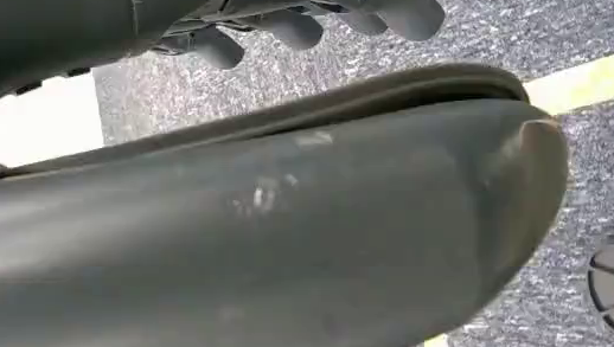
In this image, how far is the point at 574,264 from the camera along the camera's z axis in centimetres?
63.5

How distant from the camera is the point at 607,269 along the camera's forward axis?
593 mm

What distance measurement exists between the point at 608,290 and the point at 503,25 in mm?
354

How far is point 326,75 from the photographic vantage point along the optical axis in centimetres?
93.2

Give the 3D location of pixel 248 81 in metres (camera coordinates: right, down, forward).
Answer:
(-0.131, -0.205, 1.116)

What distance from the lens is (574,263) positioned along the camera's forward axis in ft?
2.082

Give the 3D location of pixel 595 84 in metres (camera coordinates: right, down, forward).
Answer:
(0.338, -0.105, 0.599)

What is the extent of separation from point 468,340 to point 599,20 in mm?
465

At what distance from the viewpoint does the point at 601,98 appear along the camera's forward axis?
0.596 m

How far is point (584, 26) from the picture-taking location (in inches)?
23.68

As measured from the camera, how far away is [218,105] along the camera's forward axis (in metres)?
1.193

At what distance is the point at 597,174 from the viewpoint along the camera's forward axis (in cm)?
60.6

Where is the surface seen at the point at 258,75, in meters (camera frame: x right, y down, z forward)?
(-0.105, -0.212, 1.086)

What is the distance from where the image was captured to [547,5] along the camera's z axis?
0.632 meters
